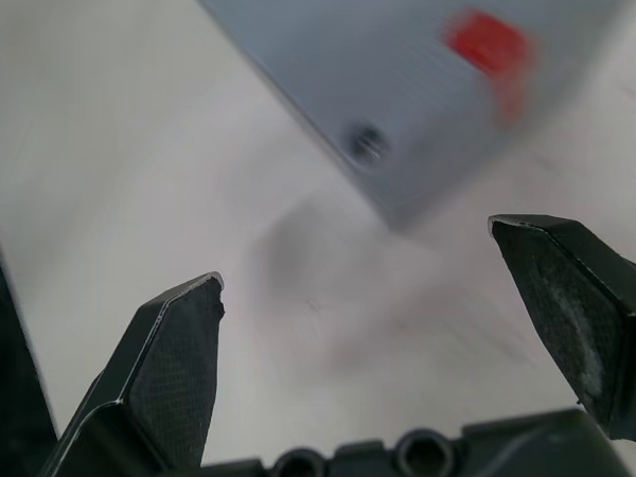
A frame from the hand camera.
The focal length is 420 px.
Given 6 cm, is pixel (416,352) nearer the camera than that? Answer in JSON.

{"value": false}

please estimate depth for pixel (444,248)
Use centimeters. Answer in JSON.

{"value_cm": 12}

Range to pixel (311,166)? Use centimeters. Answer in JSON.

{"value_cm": 14}

